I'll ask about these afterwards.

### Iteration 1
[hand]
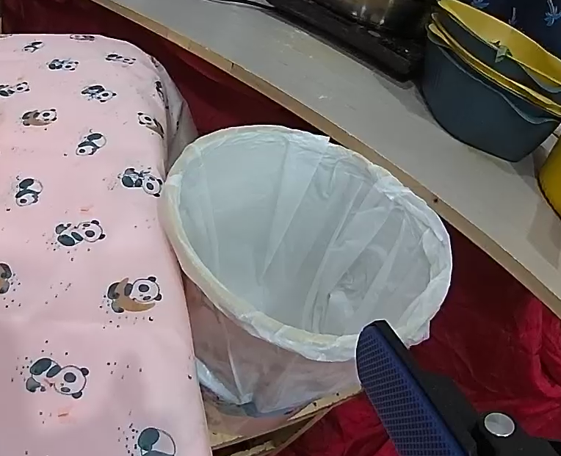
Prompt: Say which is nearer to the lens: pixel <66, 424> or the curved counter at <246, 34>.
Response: pixel <66, 424>

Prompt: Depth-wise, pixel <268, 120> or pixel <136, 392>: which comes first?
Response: pixel <136, 392>

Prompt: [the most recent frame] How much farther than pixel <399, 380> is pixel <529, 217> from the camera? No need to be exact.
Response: 0.40m


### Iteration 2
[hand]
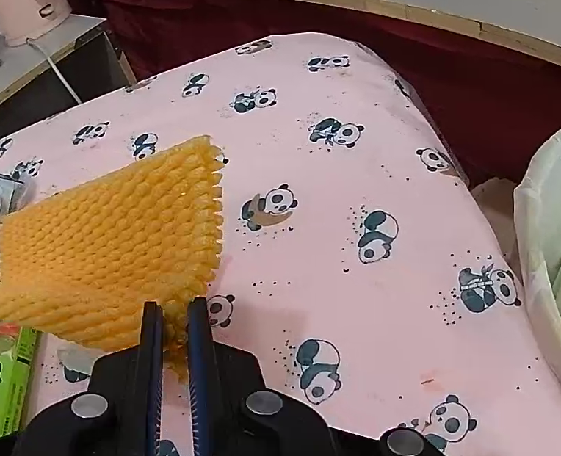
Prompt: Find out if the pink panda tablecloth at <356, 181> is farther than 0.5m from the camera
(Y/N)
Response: N

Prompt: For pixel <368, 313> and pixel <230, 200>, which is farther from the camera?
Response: pixel <230, 200>

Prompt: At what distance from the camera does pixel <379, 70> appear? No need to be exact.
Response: 0.36m

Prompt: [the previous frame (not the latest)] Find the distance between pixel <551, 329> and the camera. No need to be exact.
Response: 0.55m

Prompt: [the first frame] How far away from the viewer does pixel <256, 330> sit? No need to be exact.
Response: 0.28m

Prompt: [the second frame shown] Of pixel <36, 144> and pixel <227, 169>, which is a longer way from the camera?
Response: pixel <36, 144>

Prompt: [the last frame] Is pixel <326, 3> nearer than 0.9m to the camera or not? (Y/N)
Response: Y

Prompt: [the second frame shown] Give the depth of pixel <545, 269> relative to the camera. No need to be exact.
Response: 0.20m

